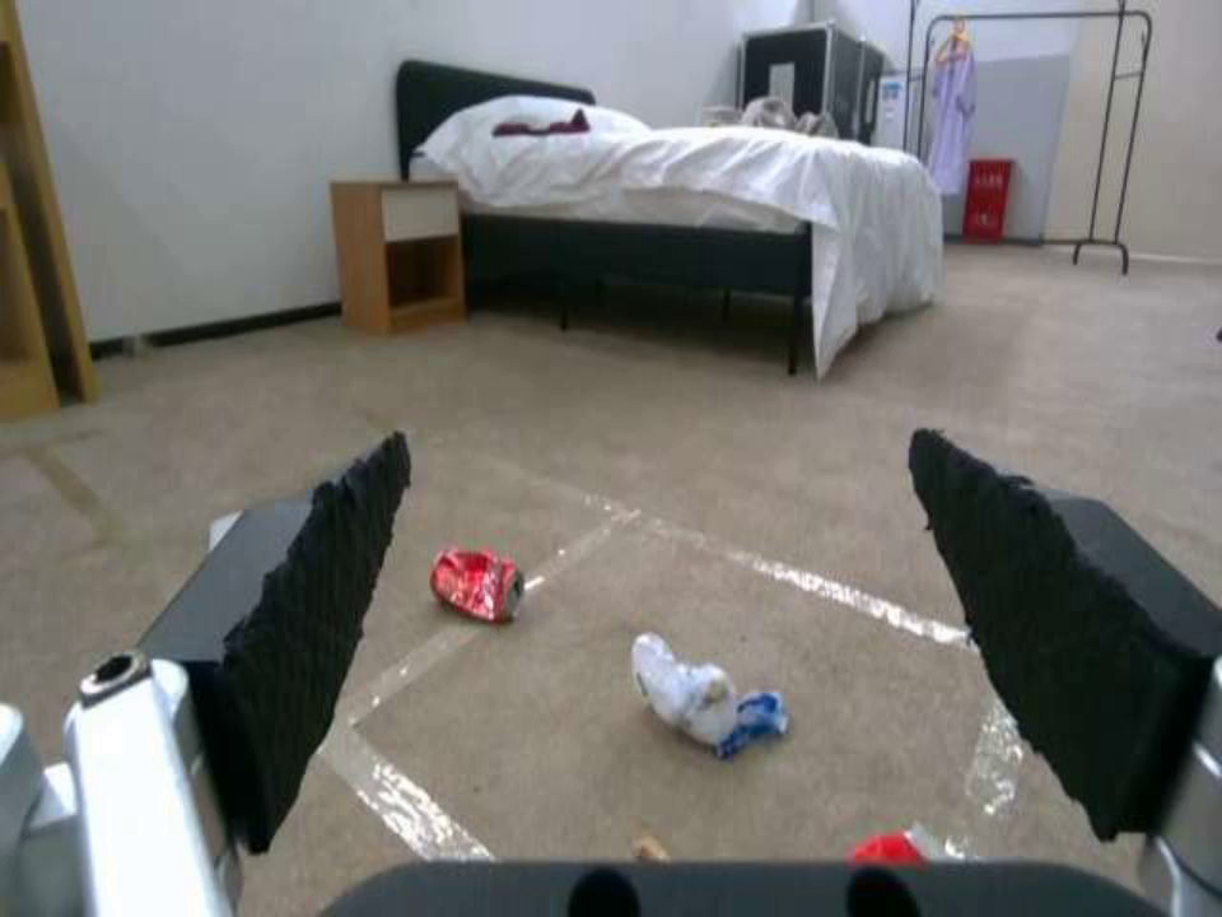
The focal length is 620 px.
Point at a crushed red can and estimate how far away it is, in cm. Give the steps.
Pixel: (475, 582)
Endpoints: (432, 567), (519, 599)
Size in the image = sqrt((519 - 432)^2 + (599 - 567)^2) = 93 px
True size: about 13.9 cm
Depth = focal length * true size / size in the image = 620 * 13.9 / 93 = 92.7 cm
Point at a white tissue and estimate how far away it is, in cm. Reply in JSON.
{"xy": [702, 698], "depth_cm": 68.0}
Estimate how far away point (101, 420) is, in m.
1.619
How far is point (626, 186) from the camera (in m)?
2.204
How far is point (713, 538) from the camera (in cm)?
108.7
